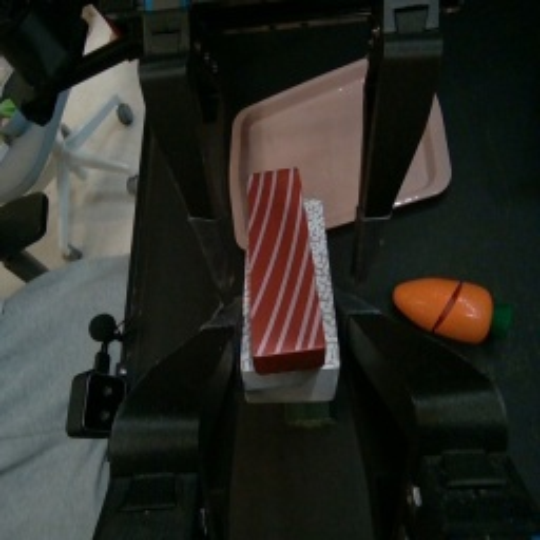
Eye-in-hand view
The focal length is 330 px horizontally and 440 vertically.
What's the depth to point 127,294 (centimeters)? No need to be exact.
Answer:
41 centimeters.
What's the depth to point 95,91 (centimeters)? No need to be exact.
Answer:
174 centimeters.
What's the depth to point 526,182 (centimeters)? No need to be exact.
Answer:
29 centimeters.
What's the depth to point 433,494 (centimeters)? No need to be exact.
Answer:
7 centimeters.
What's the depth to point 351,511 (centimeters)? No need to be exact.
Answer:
26 centimeters.
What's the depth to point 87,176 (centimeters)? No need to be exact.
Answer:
154 centimeters.
